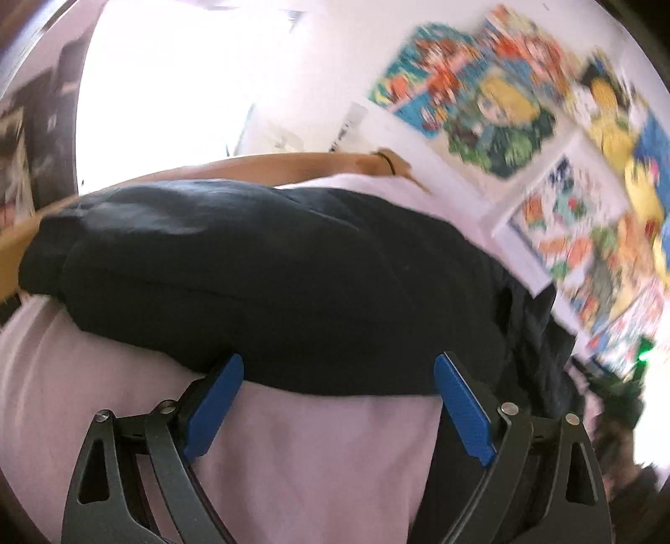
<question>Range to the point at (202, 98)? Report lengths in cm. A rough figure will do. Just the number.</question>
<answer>74</answer>
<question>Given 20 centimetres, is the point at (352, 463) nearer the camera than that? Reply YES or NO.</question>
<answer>YES</answer>
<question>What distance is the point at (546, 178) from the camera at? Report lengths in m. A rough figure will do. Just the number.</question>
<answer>0.48</answer>
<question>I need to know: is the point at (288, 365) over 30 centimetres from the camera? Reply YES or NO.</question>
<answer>NO</answer>
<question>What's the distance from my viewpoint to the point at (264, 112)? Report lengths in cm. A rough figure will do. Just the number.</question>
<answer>85</answer>
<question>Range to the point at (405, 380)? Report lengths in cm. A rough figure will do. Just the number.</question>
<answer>17</answer>
